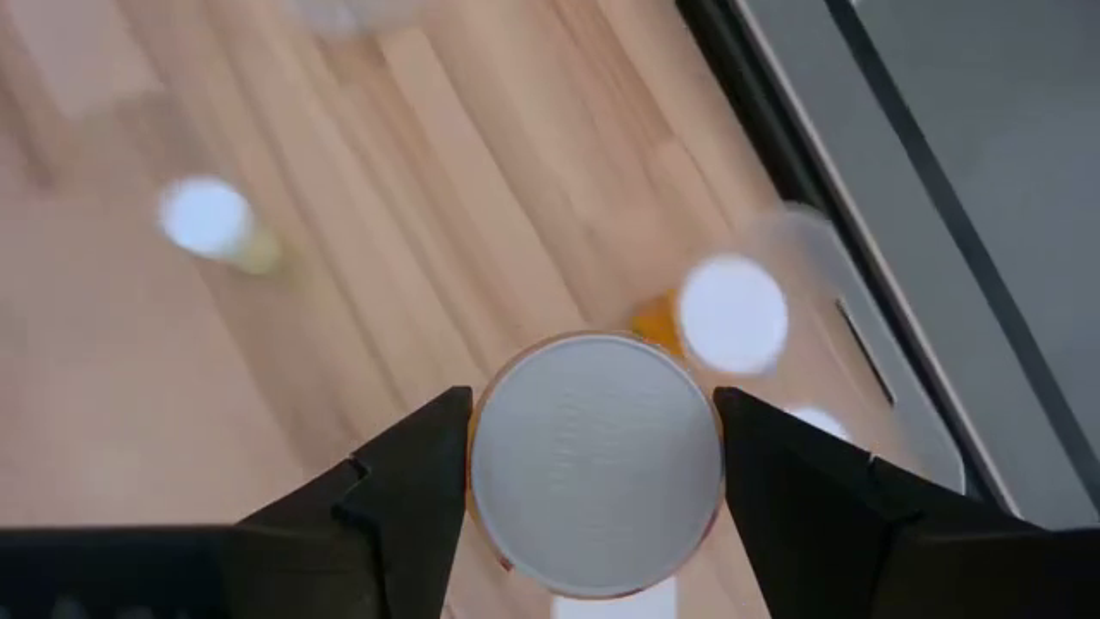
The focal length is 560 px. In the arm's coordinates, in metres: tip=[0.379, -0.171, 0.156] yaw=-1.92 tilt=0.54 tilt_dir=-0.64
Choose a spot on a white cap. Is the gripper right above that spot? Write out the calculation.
White cap: at (731, 303)
Spot straight below the gripper: (601, 409)
Offset right in the image ≈ 0.076 m
Offset up in the image ≈ 0.039 m
Image right, in the arm's axes = (cos(yaw), sin(yaw)) = (cos(-1.92), sin(-1.92)) = (-0.342, -0.940)
Image up, in the arm's axes = (-sin(yaw), cos(yaw)) = (0.940, -0.342)
Move = offset right × image right + offset up × image up = 0.076 × (-0.342, -0.940) + 0.039 × (0.940, -0.342) = (0.011, -0.085) m
Goal = tip + move = (0.379, -0.171) + (0.011, -0.085) = (0.390, -0.256) m
Length of the move = √(0.011² + (-0.085)²) = 0.086 m
Lined up (within 0.02 m)? 0.086 ≥ 0.02, so no
